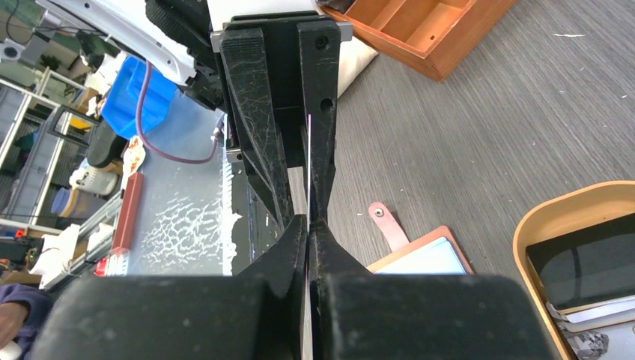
Find the depth of the surface at (606, 223). Roughly is fine. Roughly 9 inches.
What's the distance to the surface at (234, 25) from the camera position? Roughly is fine. It's 7 inches away.
Estimate the distance between the camera and the surface at (122, 151). Roughly is fine. The surface at (122, 151) sits about 74 inches away.
Of the surface at (209, 169) and the surface at (544, 322), which one is farther from the camera? Farther: the surface at (209, 169)
If you measured from the camera, would the surface at (40, 154) or the surface at (592, 37) be closer? The surface at (592, 37) is closest.
For the log: distance between the surface at (592, 37) and the surface at (40, 154)? Roughly is fine. 177 inches or so.
If you measured straight from the surface at (606, 223) to the surface at (234, 25) with a ruler, what would you get? Roughly is fine. 11 inches
